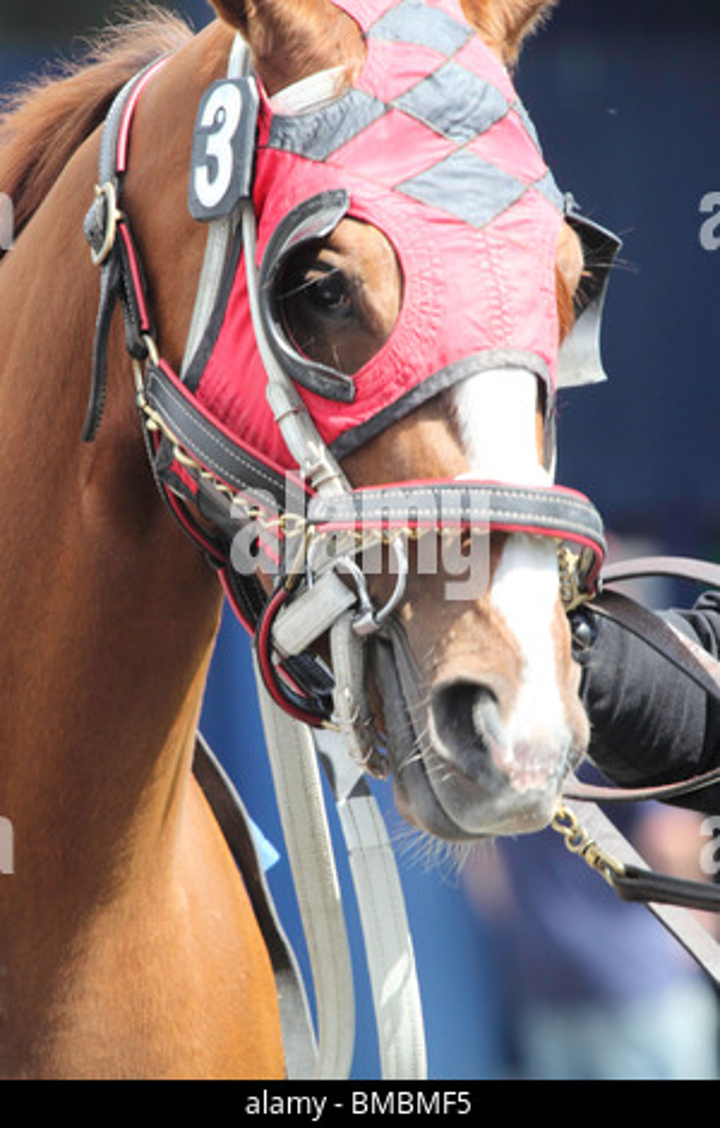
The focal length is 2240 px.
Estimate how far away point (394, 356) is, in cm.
143.1
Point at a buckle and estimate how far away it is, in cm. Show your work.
Location: (104, 224)
Edge pixels: (97, 265), (109, 181)
Size in the image = sqrt((109 - 97)**2 + (265 - 181)**2) = 85 px
True size ~ 6.0 cm
Distance from the camera = focal length * true size / size in the image = 2240 * 6.0 / 85 = 158.1 cm
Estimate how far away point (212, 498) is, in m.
1.53
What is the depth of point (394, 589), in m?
1.45
